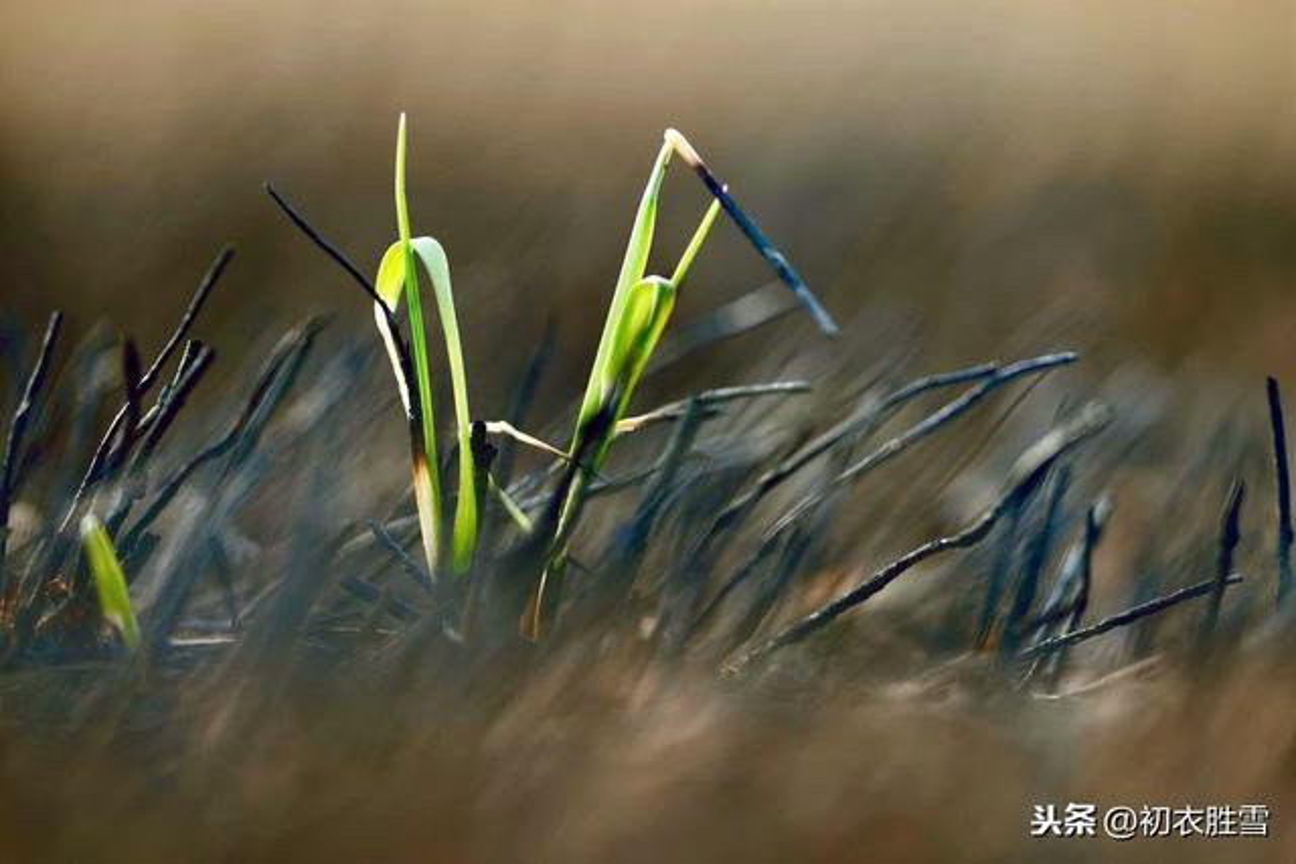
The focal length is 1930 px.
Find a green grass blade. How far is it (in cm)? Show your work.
Position in the image: (422, 413)
Edge pixels: (389, 247), (438, 571)
Apparent size = sqrt((438 - 389)^2 + (571 - 247)^2) = 328 px
Physical size ≈ 4.6 cm
Depth = focal length * physical size / apparent size = 1930 * 4.6 / 328 = 27.1 cm
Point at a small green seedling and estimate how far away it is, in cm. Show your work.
Position in the image: (644, 336)
Edge pixels: (523, 632), (713, 175)
Apparent size = sqrt((713 - 523)^2 + (632 - 175)^2) = 495 px
Physical size ≈ 7.1 cm
Depth = focal length * physical size / apparent size = 1930 * 7.1 / 495 = 27.7 cm
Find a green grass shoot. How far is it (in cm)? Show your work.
Position in the image: (424, 395)
Edge pixels: (403, 116), (456, 573)
Apparent size = sqrt((456 - 403)^2 + (573 - 116)^2) = 460 px
Physical size ≈ 6.5 cm
Depth = focal length * physical size / apparent size = 1930 * 6.5 / 460 = 27.3 cm
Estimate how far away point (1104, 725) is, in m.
0.249
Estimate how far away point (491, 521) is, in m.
0.272
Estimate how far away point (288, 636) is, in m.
0.240
